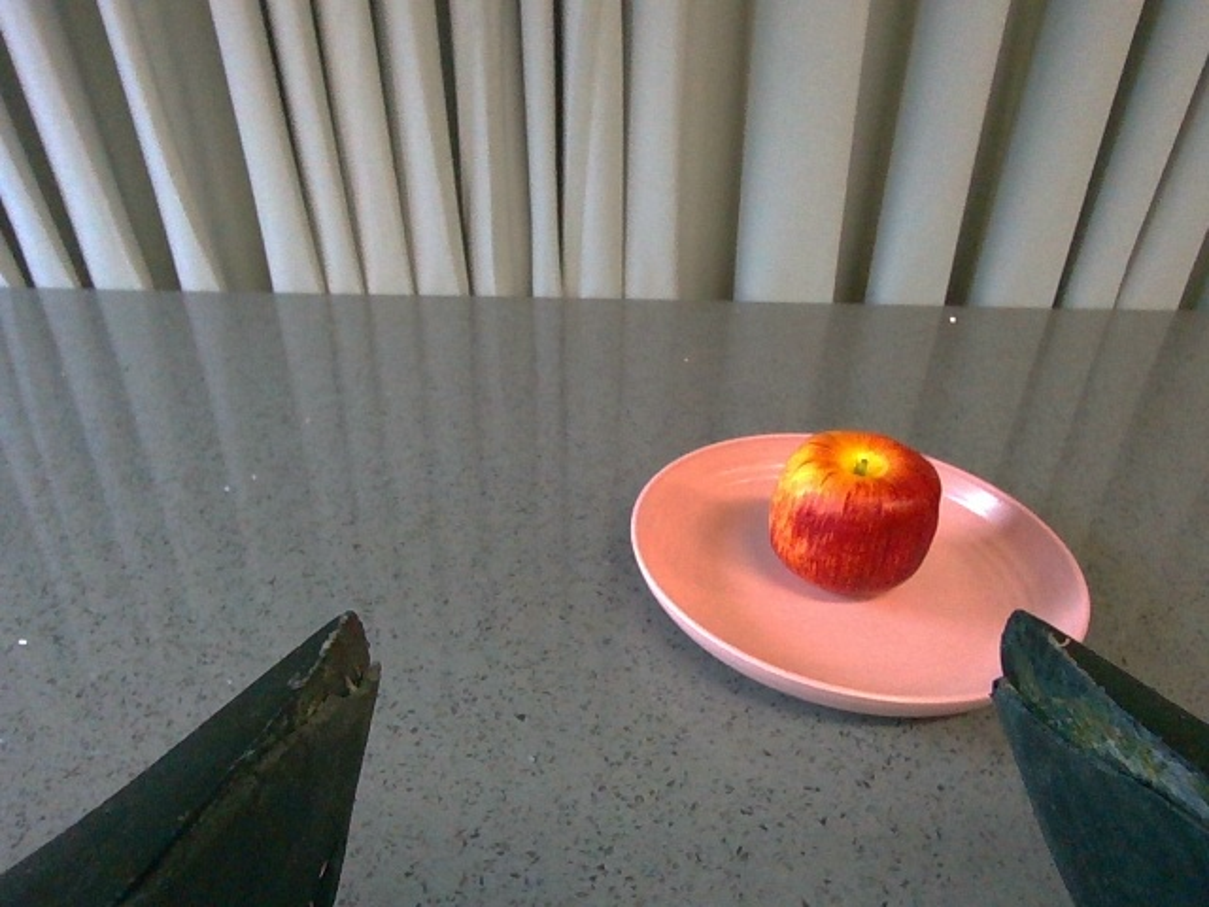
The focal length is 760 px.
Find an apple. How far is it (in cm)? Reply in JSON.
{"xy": [854, 511], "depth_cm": 30.1}
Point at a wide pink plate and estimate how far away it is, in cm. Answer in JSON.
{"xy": [913, 650], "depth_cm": 31.1}
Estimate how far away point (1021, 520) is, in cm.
35.9
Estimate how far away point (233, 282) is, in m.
0.756
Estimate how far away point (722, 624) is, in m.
0.319
